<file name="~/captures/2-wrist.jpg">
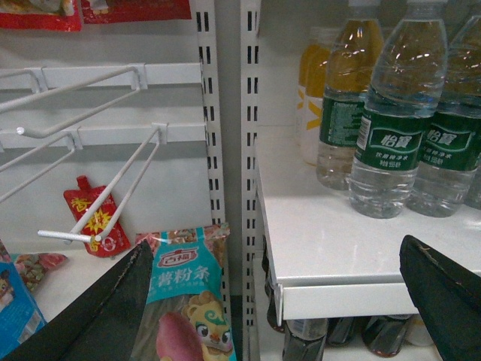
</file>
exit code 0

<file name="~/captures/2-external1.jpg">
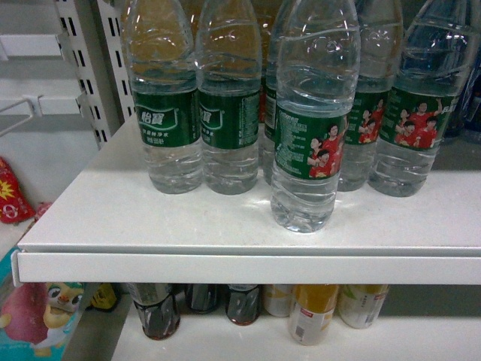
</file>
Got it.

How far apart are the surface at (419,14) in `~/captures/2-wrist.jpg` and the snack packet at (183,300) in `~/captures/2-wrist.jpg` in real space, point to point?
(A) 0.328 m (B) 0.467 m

(B) 0.467 m

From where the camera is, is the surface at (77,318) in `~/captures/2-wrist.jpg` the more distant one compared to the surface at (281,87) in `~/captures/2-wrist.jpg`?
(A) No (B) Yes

(A) No

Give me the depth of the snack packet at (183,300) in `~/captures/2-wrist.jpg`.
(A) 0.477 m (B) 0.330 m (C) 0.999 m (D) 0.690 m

(A) 0.477 m

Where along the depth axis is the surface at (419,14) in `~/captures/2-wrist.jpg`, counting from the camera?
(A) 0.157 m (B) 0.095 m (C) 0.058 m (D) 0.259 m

(D) 0.259 m

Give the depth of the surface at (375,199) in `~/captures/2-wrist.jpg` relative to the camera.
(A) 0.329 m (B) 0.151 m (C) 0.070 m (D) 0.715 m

(A) 0.329 m

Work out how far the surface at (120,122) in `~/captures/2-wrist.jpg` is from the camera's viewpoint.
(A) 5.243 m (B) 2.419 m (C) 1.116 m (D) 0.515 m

(D) 0.515 m

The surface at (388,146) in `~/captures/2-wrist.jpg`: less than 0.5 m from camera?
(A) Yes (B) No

(A) Yes

